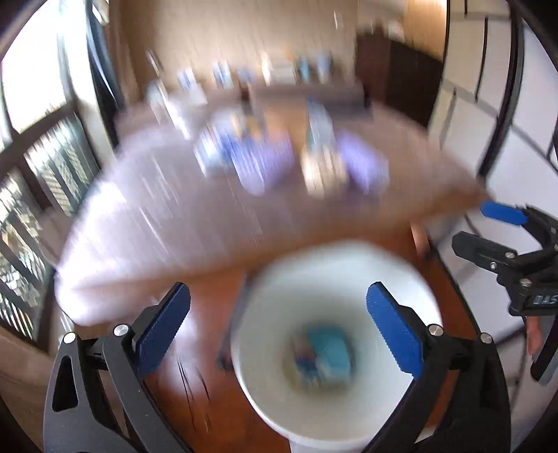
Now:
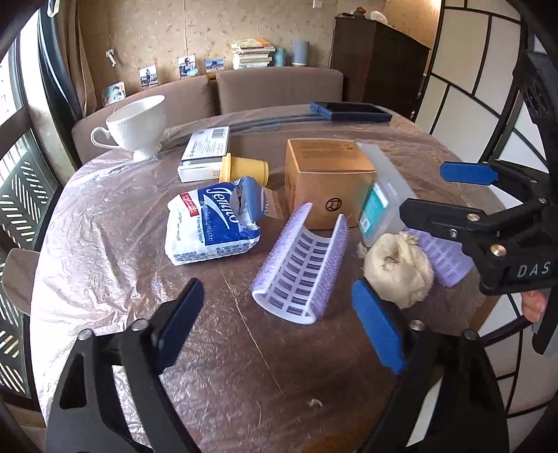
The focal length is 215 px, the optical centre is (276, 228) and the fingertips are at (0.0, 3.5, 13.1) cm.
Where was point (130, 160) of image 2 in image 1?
[176, 137]
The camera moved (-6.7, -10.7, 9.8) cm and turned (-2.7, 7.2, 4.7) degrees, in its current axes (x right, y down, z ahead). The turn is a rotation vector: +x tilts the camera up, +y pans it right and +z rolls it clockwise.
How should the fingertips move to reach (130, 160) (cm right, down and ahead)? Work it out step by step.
Match in image 1: (176, 137)
Lens distortion: too large to triangulate
Depth ≈ 23.8 cm
Right of the camera ≈ -20.5 cm
Down from the camera ≈ -9.5 cm
From the fingertips = (right, down, depth) - fingertips = (-20.5, -9.5, 23.8) - (0.0, 3.5, 13.1) = (-20.5, -13.0, 10.7) cm
Between the fingers? no
